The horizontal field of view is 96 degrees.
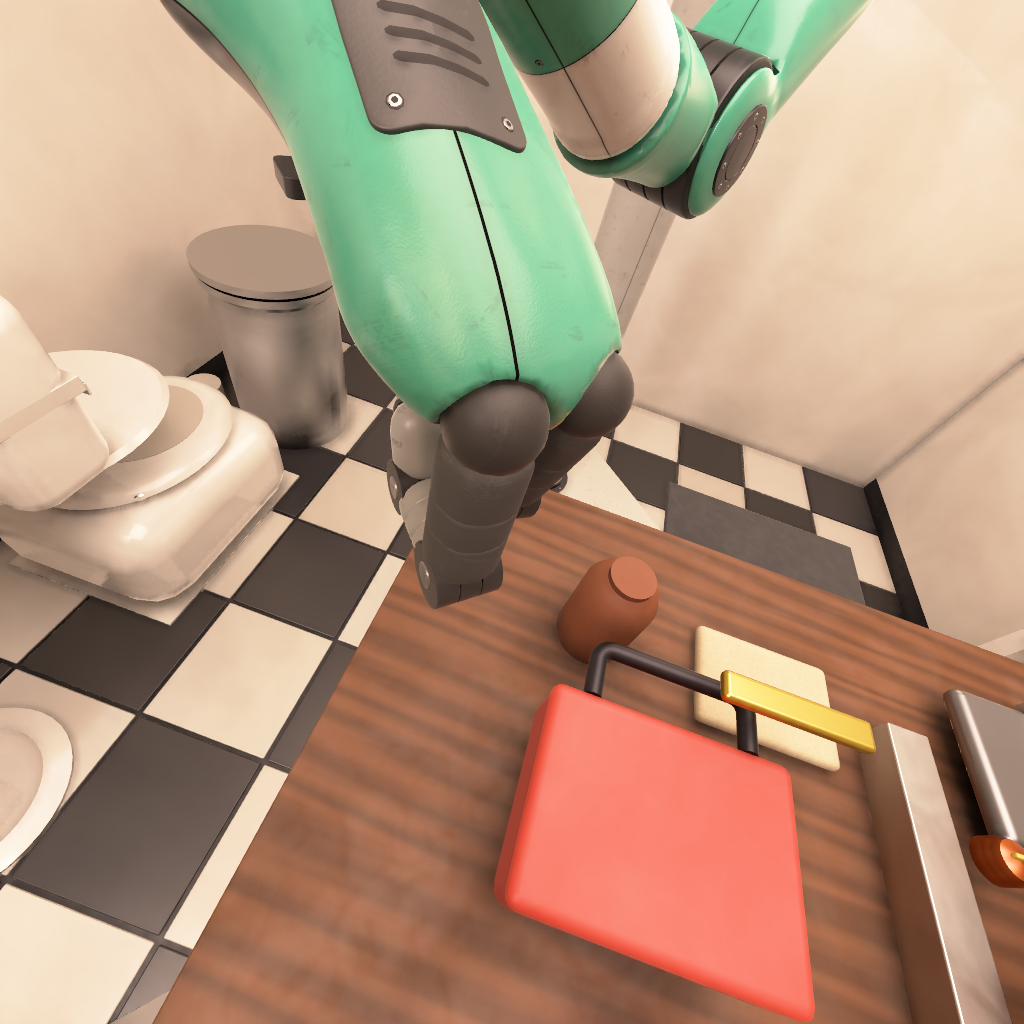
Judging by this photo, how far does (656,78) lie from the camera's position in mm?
248

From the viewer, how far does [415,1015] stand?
277 millimetres

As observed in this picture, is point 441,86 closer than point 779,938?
Yes

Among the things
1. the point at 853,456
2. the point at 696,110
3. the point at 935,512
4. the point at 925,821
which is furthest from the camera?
the point at 853,456

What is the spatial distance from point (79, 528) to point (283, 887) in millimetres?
1034

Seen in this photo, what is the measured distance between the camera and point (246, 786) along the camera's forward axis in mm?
976

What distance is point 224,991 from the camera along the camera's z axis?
267 mm

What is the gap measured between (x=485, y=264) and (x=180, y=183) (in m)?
1.79

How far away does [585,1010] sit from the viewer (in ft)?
0.96

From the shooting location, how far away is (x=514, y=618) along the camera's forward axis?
0.45 m

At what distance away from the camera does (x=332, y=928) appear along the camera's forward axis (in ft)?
0.96

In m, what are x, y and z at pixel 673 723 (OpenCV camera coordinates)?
(0.149, 0.195, 0.420)

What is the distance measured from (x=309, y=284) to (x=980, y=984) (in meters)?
1.53

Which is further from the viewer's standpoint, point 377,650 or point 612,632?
point 377,650

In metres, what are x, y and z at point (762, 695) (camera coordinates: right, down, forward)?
(0.174, 0.128, 0.317)

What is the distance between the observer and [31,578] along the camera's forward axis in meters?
1.14

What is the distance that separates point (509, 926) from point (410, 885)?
0.07 metres

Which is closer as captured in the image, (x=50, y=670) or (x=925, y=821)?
(x=925, y=821)

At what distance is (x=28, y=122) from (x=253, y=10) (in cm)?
147.5

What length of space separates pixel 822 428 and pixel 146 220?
2.50 m

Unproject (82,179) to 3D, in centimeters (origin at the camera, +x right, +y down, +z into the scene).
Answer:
(-101.4, -78.5, 107.6)

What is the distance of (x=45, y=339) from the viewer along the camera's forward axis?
44.09 inches

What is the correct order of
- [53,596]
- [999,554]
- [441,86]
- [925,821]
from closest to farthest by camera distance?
[441,86]
[925,821]
[53,596]
[999,554]
